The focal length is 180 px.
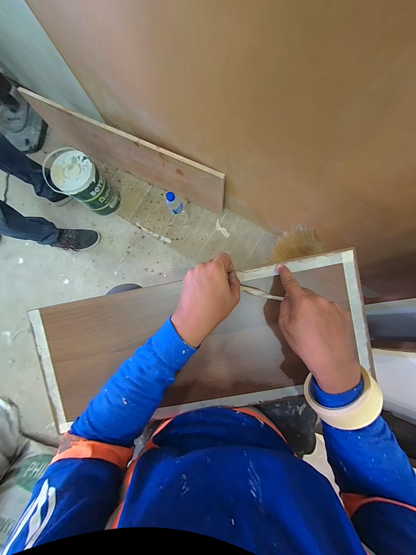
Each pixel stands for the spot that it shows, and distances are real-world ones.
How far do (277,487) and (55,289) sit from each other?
1090mm

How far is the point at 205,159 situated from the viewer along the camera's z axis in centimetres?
62.5

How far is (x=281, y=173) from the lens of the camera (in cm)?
48.9

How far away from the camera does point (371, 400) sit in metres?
0.229

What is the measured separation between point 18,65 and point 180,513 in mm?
1592

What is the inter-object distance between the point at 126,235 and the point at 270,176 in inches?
27.55

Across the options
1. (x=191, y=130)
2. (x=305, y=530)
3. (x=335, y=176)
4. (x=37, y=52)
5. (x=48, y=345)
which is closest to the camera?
(x=305, y=530)

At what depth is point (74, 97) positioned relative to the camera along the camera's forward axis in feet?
2.547

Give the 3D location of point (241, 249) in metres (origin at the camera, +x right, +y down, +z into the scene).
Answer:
(0.154, -0.128, 0.840)

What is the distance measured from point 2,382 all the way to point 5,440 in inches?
9.62

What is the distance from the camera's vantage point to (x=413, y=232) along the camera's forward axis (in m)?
0.458

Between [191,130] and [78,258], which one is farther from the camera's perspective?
[78,258]

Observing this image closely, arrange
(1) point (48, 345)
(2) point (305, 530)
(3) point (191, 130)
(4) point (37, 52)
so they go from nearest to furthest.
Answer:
(2) point (305, 530)
(1) point (48, 345)
(3) point (191, 130)
(4) point (37, 52)

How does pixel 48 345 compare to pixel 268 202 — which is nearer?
pixel 48 345

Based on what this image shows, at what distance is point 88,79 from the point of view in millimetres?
606

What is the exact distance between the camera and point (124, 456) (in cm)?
25.9

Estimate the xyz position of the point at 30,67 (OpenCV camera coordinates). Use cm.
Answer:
(-75.3, -89.3, 77.4)

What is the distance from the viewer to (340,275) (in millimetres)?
340

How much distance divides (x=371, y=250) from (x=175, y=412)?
0.704m

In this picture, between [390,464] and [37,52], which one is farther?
[37,52]

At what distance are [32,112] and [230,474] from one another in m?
1.631

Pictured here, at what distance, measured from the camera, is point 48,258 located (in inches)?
36.51

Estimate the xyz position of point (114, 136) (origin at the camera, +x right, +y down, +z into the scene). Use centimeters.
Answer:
(-36.3, -55.0, 71.0)
